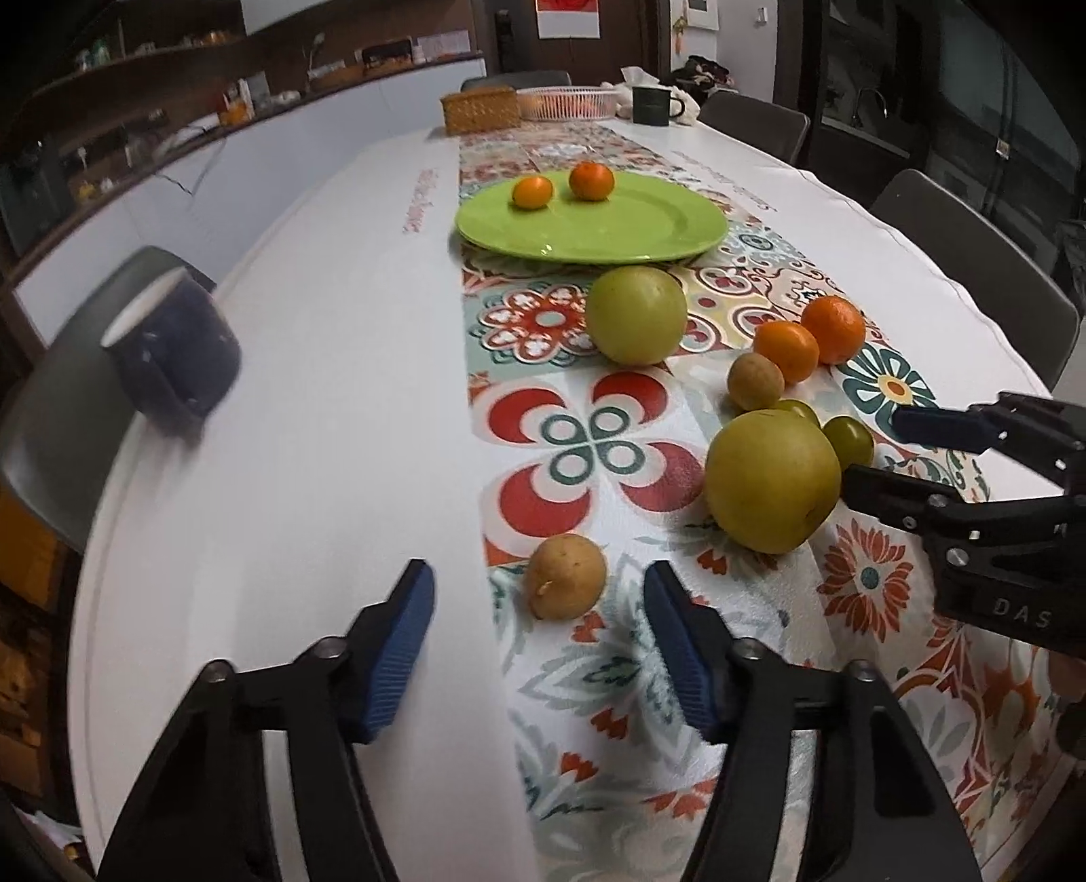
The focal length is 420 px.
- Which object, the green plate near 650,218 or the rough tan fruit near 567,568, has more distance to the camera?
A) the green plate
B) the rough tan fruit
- A
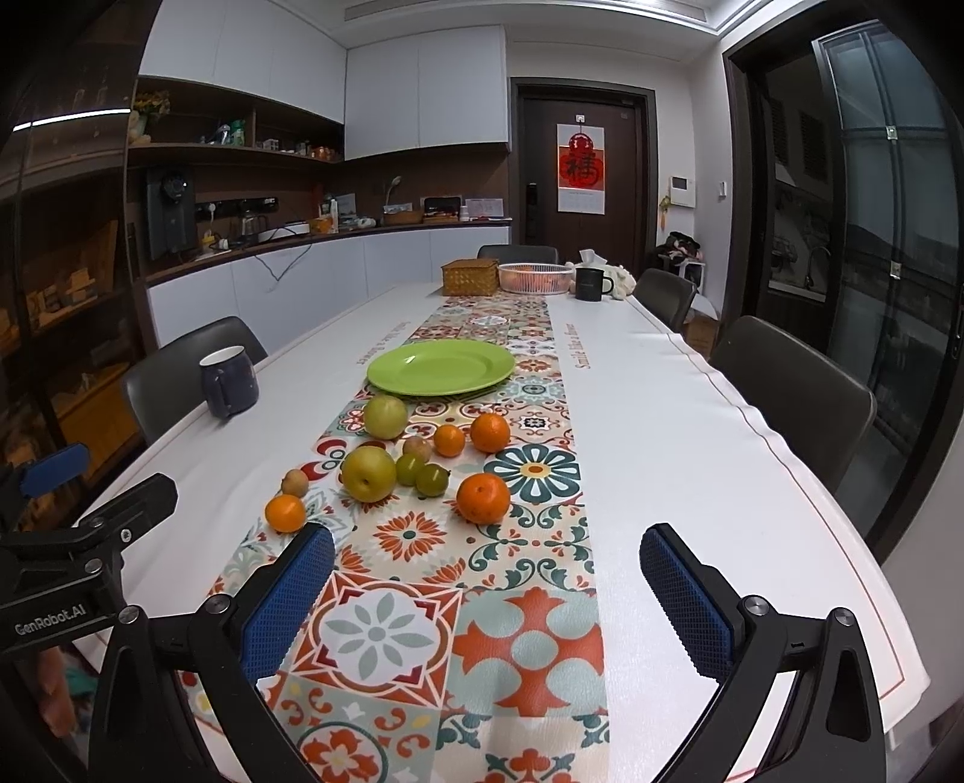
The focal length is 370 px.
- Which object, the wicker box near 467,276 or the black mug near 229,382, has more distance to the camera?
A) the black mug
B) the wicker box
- B
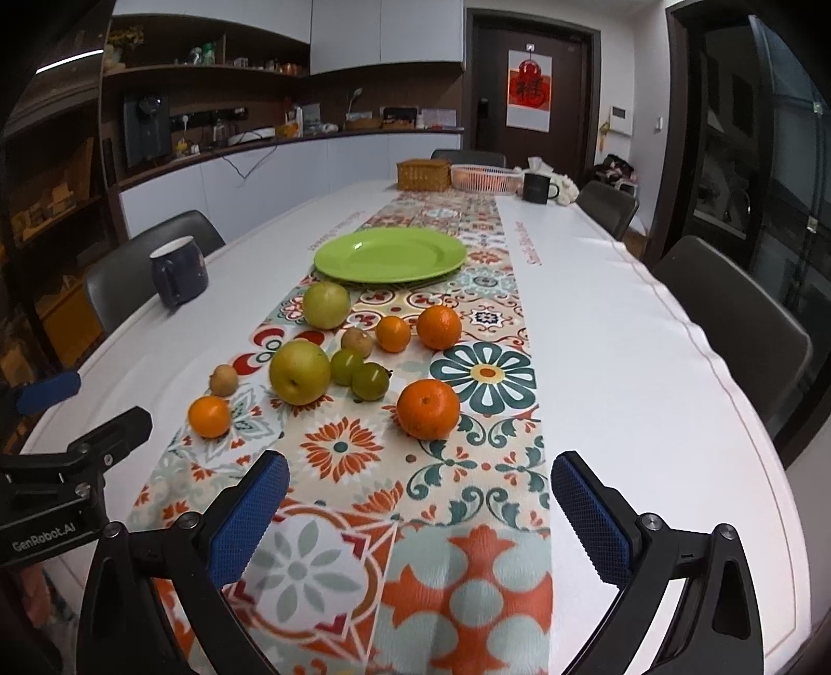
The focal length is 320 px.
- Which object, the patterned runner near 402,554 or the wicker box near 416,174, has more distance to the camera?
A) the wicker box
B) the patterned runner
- A
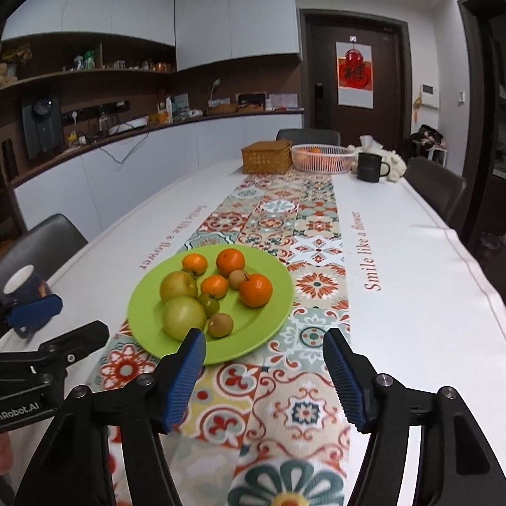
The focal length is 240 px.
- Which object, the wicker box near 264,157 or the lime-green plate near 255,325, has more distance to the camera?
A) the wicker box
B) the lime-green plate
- A
